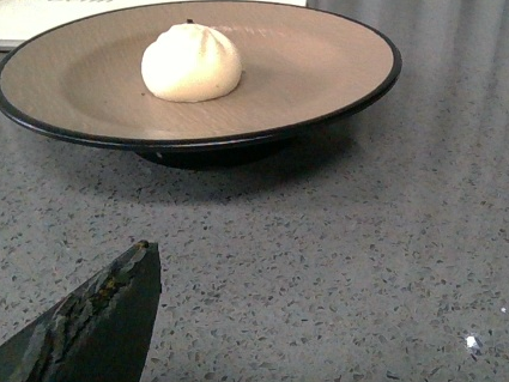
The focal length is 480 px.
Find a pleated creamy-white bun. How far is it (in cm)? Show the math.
Location: (193, 65)
Endpoints: (141, 62), (241, 62)
Span in the image = 241 - 141 = 100 px
Actual span ≈ 5.7 cm
Depth = focal length · actual span / span in the image = 480 · 5.7 / 100 = 27.4 cm
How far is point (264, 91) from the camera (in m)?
0.31
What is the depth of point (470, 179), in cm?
25.6
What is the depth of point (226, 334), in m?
0.17
